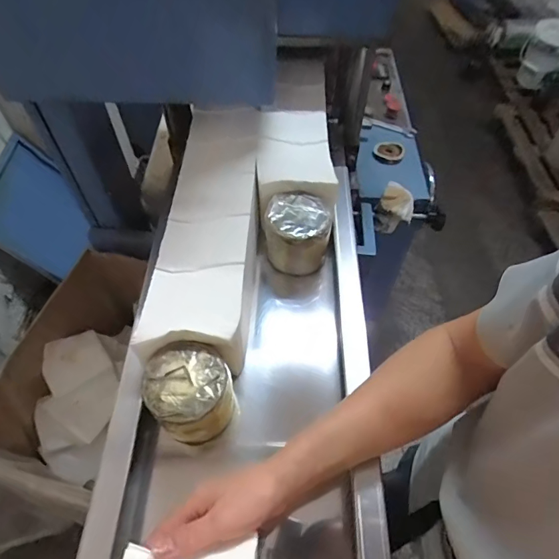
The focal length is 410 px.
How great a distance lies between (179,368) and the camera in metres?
0.465

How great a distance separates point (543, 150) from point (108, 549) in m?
2.378

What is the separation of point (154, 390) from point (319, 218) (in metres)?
0.320

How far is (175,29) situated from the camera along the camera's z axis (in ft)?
2.280

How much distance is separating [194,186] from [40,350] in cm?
48.2

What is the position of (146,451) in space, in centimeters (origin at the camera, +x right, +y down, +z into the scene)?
(-16.2, 21.1, 50.6)

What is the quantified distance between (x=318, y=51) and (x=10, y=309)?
1.306m

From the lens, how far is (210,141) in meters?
0.642

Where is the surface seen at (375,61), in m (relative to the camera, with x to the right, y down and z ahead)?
(0.276, -0.628, 1.189)

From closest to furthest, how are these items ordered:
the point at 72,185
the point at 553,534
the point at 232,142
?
1. the point at 553,534
2. the point at 232,142
3. the point at 72,185

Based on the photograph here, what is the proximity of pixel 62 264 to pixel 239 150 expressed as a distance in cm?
121.7

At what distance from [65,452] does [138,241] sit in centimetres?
45.1

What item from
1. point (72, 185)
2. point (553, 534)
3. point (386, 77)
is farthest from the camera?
point (386, 77)

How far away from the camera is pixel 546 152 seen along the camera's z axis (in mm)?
2010

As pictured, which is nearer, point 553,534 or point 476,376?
point 553,534

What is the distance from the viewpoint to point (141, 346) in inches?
18.11

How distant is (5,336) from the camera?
4.490ft

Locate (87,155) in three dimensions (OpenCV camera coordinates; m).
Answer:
(-0.340, -0.220, 0.732)

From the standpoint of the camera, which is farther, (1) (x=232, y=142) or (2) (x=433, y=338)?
(1) (x=232, y=142)

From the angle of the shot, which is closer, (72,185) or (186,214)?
(186,214)

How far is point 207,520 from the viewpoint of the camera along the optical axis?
346 mm

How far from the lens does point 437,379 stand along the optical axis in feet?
1.331

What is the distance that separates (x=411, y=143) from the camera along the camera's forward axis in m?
1.080
